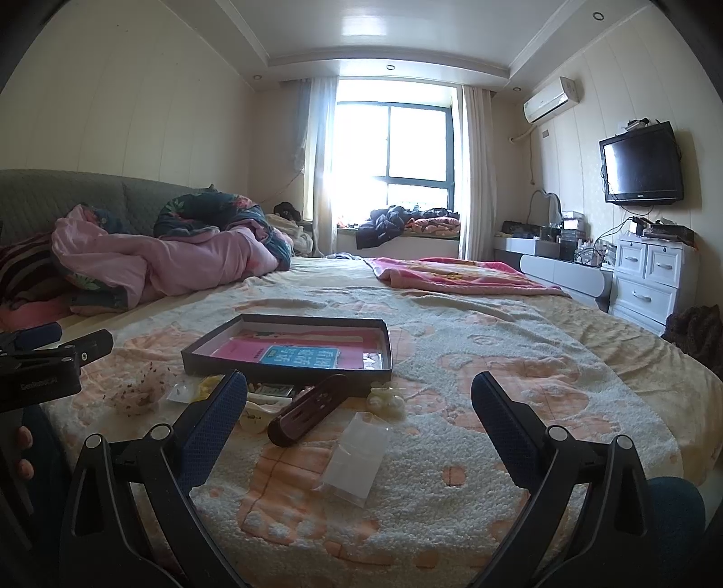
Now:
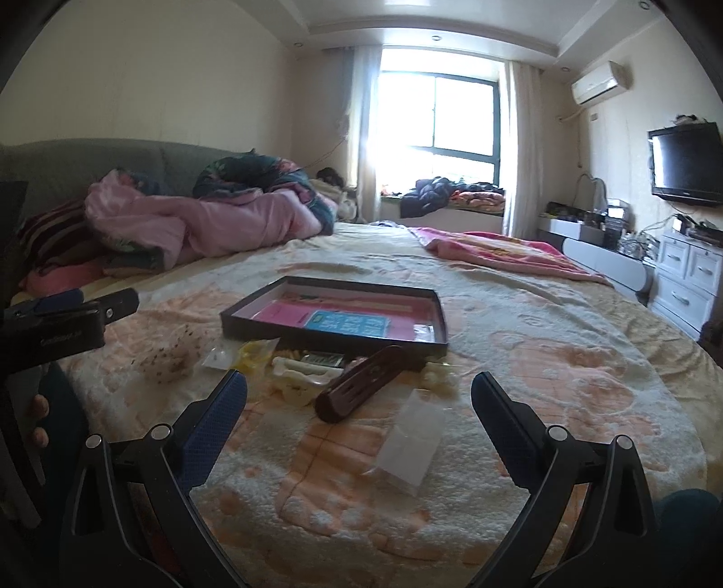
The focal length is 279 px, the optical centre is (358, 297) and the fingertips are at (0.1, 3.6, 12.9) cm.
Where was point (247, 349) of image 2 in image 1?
[206, 384]
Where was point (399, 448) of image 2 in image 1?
[343, 465]
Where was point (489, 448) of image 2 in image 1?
[433, 461]
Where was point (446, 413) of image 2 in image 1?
[389, 432]
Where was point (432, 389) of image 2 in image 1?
[376, 412]
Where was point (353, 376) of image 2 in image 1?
[302, 404]
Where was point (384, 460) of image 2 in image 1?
[330, 477]
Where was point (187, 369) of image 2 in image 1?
[152, 403]
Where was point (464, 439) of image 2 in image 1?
[408, 455]
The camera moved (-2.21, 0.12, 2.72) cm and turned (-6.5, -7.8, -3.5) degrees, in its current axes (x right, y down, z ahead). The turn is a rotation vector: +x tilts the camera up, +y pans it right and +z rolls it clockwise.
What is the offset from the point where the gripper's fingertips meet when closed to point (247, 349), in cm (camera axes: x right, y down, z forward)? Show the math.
Match in image 1: (206, 384)
Lens distortion: too large to triangulate
Depth ≈ 28.8 cm
Right of the camera ≈ -12.4 cm
Down from the camera ≈ 5.8 cm
Offset = (right, down, depth) - fingertips = (-12.4, 5.8, 28.8) - (0.1, 3.6, 12.9) = (-12.5, 2.2, 15.9) cm
Would the fingertips close on that exact spot? no
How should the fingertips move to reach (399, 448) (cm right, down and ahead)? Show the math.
Match in image 1: (343, 465)
Lens distortion: too large to triangulate
Depth ≈ 18.2 cm
Right of the camera ≈ 3.0 cm
Down from the camera ≈ 11.1 cm
Offset = (right, down, depth) - fingertips = (3.0, 11.1, 18.2) - (0.1, 3.6, 12.9) = (2.9, 7.5, 5.3) cm
Would the fingertips close on that exact spot? no
